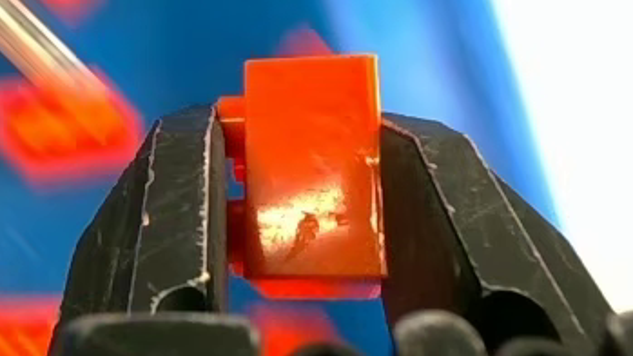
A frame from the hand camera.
The orange brick — how long is it?
[A] 0.126 m
[B] 0.033 m
[C] 0.248 m
[D] 0.064 m
-> B
open gripper how much for the orange brick?
-> 0.019 m
